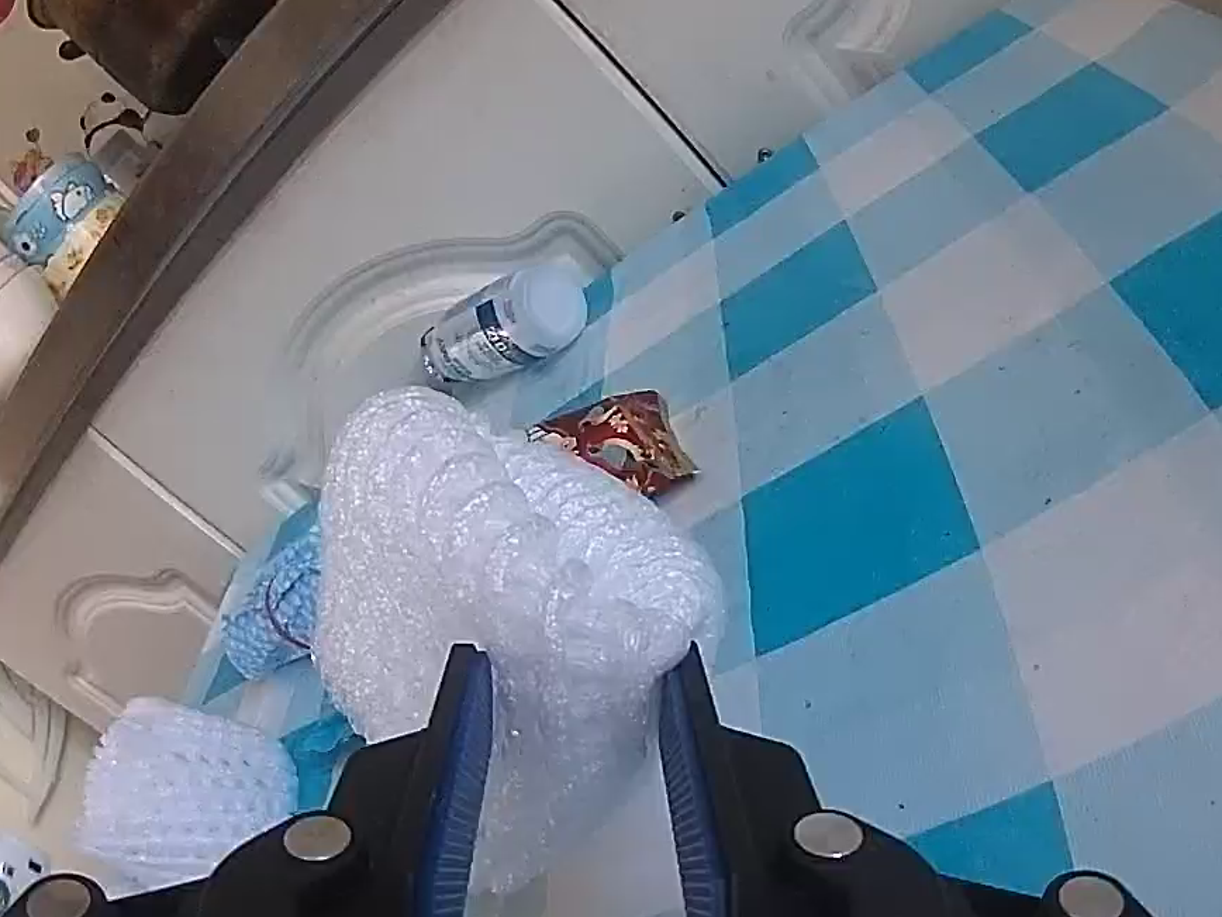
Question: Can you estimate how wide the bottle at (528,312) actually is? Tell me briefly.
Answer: It measures about 4.0 cm.

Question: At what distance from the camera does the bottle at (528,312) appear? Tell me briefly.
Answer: Close to 37.7 cm.

